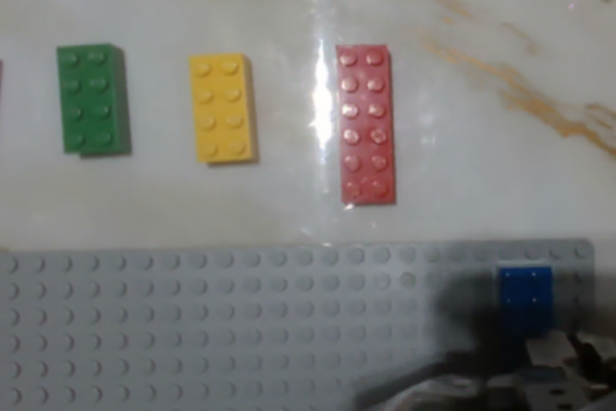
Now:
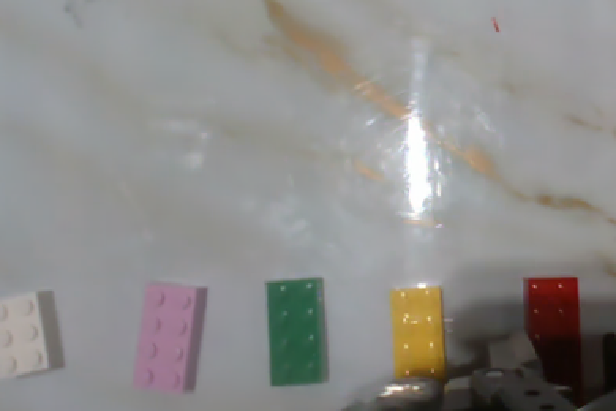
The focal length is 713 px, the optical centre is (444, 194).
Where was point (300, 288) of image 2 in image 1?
[89, 57]
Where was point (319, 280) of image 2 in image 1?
[115, 50]
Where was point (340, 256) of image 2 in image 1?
[141, 29]
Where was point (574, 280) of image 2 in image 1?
[386, 55]
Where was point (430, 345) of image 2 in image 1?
[231, 115]
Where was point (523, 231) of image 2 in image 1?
[335, 6]
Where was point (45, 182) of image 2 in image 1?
out of view
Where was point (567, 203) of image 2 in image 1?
out of view
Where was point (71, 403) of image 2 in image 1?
out of view
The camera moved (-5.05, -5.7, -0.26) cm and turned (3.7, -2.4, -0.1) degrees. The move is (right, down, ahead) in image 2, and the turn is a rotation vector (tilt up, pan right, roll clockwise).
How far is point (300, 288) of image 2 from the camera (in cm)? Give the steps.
Match in image 1: (89, 57)
Lens distortion: small
Without the rotation = (89, 57) rotated by (-3.7, 2.4, 0.1) degrees = (129, 106)
Parallax in y = 106 - 288 = -182 px
Pixels from centre = 106 - 194 = -88 px
Depth = (focal length · move down - pixels from centre · move ahead) / parallax = (713 · (-5.7) - (-88) · (-0.26)) / (-182) = (-4064.1 - 22.88) / (-182) = -4086.98 / (-182) = 22.5 cm
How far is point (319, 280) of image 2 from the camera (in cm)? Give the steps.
Match in image 1: (115, 50)
Lens distortion: small
Without the rotation = (115, 50) rotated by (-3.7, 2.4, 0.1) degrees = (154, 99)
Parallax in y = 99 - 280 = -181 px
Pixels from centre = 99 - 194 = -95 px
Depth = (focal length · move down - pixels from centre · move ahead) / parallax = (713 · (-5.7) - (-95) · (-0.26)) / (-181) = (-4064.1 - 24.7) / (-181) = -4088.8 / (-181) = 22.6 cm
